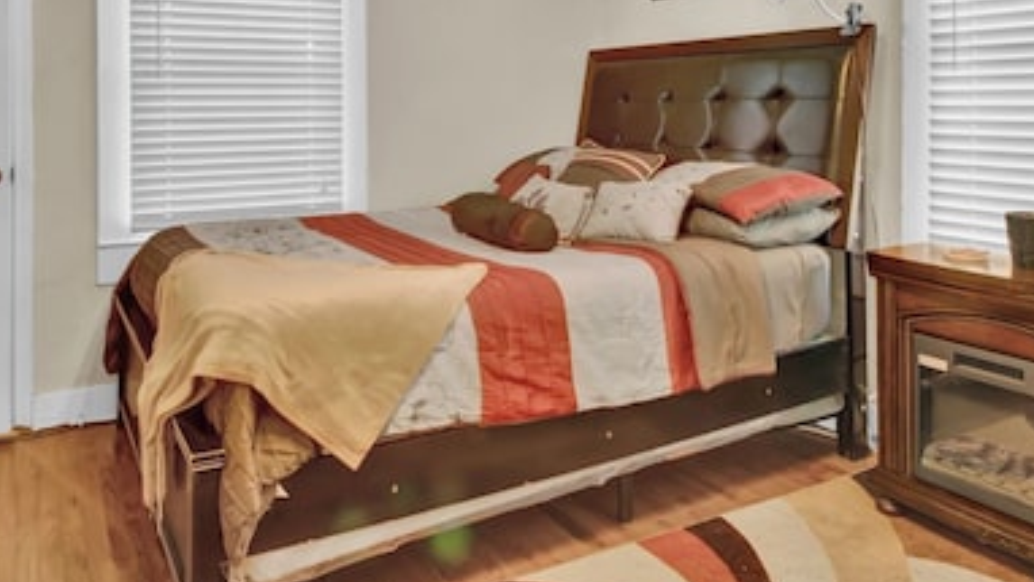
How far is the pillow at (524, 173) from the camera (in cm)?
375.9
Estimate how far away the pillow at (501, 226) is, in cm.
290.6
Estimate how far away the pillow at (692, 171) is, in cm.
324.0
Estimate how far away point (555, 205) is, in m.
3.211
